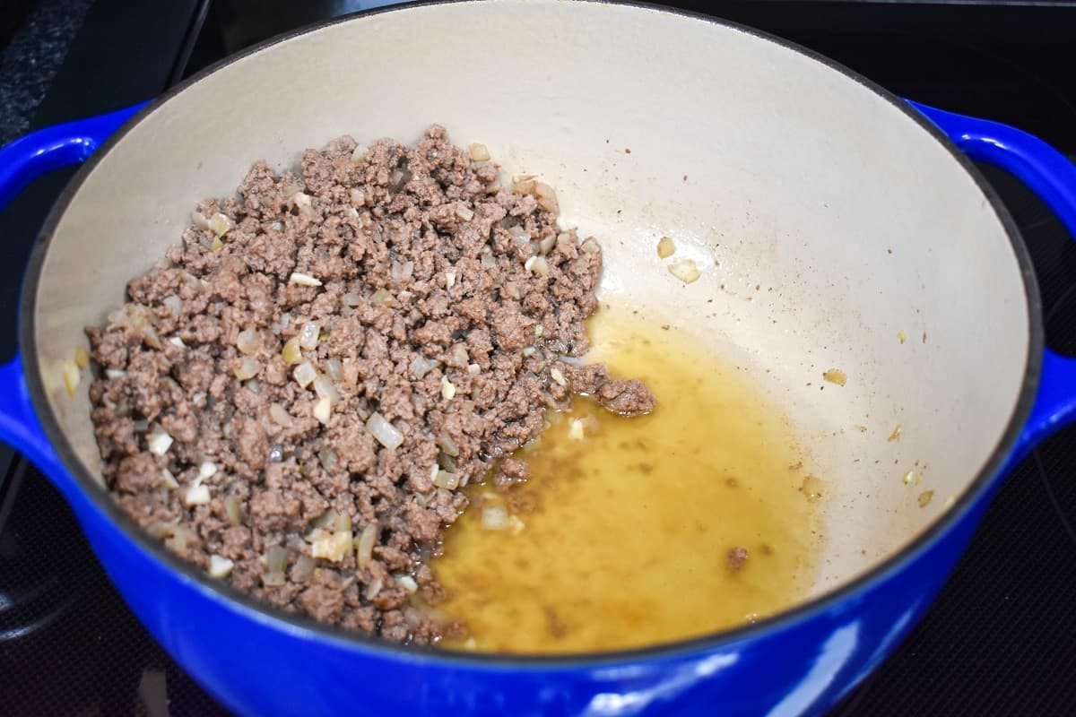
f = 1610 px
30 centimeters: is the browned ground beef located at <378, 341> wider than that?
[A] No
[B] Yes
A
